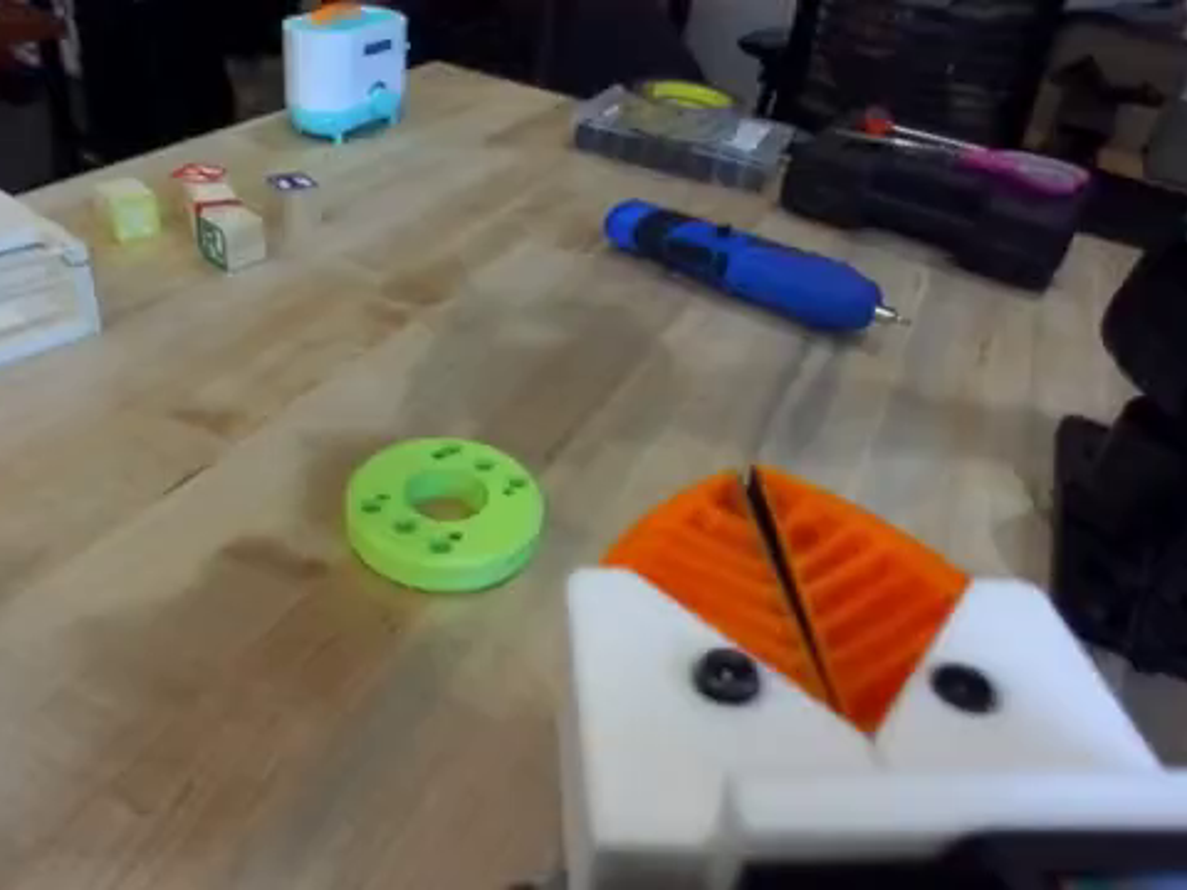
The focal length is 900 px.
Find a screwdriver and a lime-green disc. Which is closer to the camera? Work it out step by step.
Screwdriver: pixel (795, 283), depth ~ 60.0 cm
Lime-green disc: pixel (443, 495), depth ~ 42.8 cm
Depths: 42.8 < 60.0
Answer: lime-green disc
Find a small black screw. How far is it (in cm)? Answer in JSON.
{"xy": [723, 671], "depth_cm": 11.0}
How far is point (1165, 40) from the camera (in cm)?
159.5
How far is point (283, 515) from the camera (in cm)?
40.8
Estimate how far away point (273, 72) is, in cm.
238.9
